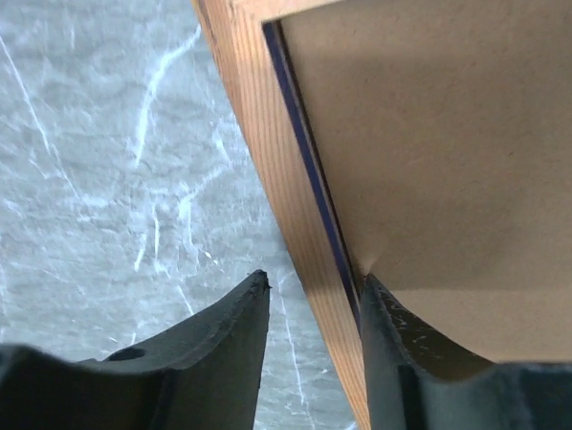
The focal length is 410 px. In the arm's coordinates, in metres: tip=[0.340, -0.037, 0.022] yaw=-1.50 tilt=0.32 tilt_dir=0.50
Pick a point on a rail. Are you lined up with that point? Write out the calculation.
Rail: pixel (309, 280)
Where the gripper would land: (320, 265)
Offset right in the picture ≈ -0.004 m
Offset up in the picture ≈ -0.009 m
Picture right, in the arm's axes = (cos(yaw), sin(yaw)) = (cos(-1.50), sin(-1.50)) = (0.071, -0.997)
Picture up, in the arm's axes = (-sin(yaw), cos(yaw)) = (0.997, 0.071)
Move = offset right · picture right + offset up · picture up = -0.004 · (0.071, -0.997) + (-0.009) · (0.997, 0.071) = (-0.009, 0.003) m
Target = tip + move = (0.340, -0.037) + (-0.009, 0.003) = (0.331, -0.034) m
Length of the move = √((-0.009)² + 0.003²) = 0.009 m
Lined up (within 0.02 m)? 0.009 < 0.02, so yes
